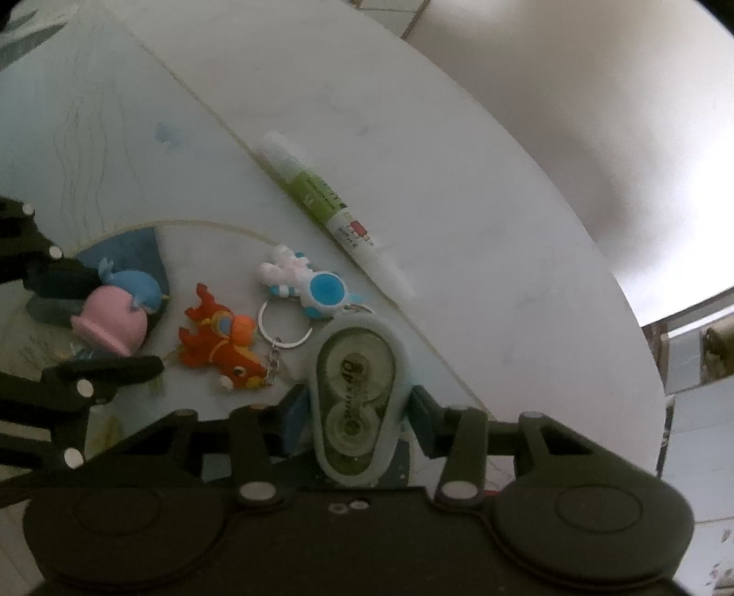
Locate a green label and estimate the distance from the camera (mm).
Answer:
(330, 206), 199 mm

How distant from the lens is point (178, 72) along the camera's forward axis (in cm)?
20.9

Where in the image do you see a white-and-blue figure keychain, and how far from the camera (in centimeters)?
(303, 280), 17.7 centimeters

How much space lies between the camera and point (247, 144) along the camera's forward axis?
0.211m

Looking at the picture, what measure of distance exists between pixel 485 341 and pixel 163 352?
0.674 feet

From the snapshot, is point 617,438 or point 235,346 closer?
point 235,346

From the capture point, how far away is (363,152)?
246 millimetres

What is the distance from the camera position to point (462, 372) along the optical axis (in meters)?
0.216

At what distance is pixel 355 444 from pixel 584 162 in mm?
1032

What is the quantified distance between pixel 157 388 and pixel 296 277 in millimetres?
94

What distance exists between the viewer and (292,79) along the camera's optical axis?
0.820 ft

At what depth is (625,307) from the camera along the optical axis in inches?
13.49

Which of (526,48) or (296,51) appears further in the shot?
(526,48)

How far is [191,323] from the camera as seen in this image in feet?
0.534

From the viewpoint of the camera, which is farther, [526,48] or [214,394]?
[526,48]

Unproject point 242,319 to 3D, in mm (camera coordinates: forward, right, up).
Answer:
(157, -56, -4)

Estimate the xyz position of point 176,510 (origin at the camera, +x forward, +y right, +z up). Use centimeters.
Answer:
(4.5, -3.2, -3.4)

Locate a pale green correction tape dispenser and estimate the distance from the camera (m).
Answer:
[356, 394], 0.130 m

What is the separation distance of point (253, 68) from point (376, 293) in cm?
23.6

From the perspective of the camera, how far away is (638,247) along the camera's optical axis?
2.558 feet

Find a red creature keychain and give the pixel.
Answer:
(220, 353)
